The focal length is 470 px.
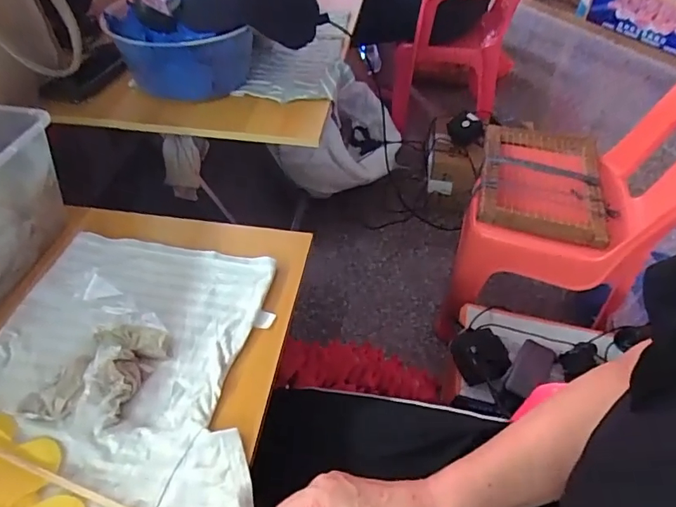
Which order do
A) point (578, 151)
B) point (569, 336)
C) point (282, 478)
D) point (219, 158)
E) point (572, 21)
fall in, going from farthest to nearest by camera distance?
point (572, 21), point (219, 158), point (578, 151), point (569, 336), point (282, 478)

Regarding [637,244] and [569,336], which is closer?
[637,244]

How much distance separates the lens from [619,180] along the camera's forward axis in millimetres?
966

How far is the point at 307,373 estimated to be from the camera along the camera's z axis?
855 mm

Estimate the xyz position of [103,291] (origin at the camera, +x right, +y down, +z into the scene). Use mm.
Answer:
(-220, 36, 443)

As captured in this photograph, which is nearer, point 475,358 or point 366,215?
point 475,358

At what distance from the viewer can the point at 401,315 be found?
111.8 cm

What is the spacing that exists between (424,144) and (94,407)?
114.8cm

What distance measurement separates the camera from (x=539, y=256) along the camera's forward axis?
2.739 ft

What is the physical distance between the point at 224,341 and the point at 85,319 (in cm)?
14.9

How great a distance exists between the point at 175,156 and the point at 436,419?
0.652 metres

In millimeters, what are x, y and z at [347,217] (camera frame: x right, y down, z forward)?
(28, -101, 1323)

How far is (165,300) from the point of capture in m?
0.520

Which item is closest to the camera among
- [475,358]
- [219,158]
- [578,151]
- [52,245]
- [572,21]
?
[52,245]

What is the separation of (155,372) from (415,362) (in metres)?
0.615

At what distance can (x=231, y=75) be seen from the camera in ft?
2.343

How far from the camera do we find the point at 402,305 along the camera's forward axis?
114.0cm

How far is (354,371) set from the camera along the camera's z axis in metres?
0.883

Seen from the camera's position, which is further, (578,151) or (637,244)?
(578,151)

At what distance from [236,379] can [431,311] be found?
74.5 cm

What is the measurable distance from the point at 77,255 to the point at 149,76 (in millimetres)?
319

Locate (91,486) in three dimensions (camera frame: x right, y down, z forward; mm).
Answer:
(-202, 191, 386)

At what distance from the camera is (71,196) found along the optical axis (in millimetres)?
934
